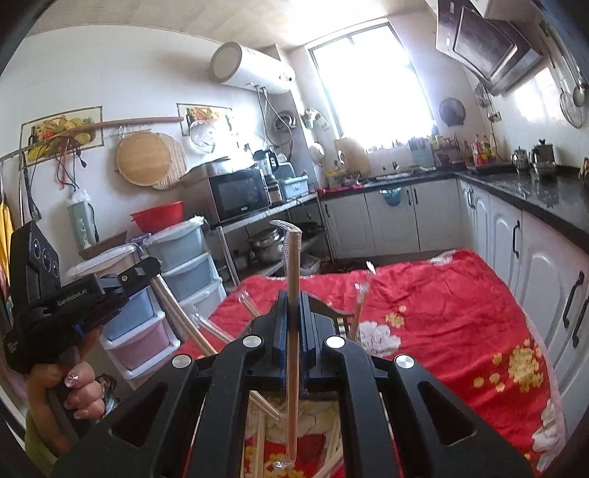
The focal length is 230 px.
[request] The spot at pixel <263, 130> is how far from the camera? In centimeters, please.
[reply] 205.0
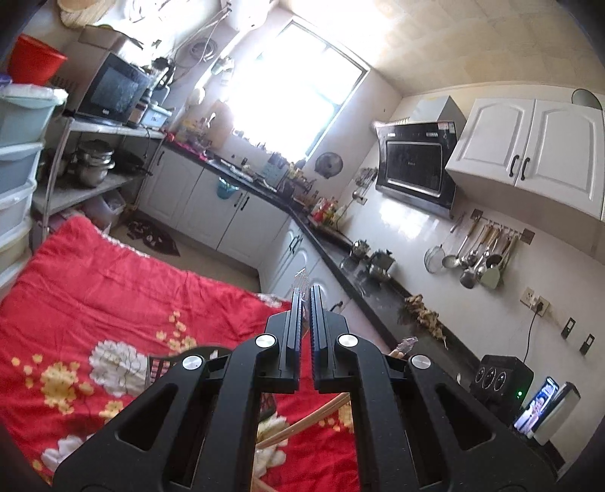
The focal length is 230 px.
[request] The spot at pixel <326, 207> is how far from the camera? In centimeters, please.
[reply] 220.7
